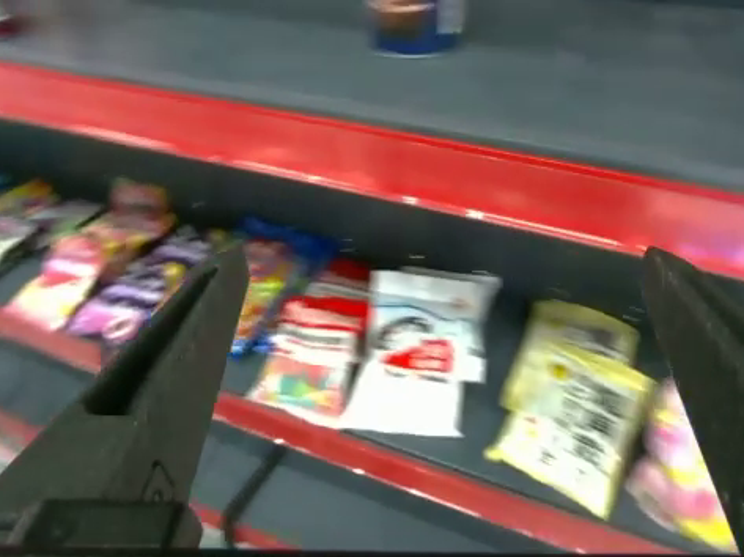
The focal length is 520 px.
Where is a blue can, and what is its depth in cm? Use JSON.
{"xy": [414, 24], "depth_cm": 35.8}
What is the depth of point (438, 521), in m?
0.92
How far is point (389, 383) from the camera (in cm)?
63.9
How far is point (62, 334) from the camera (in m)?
0.75
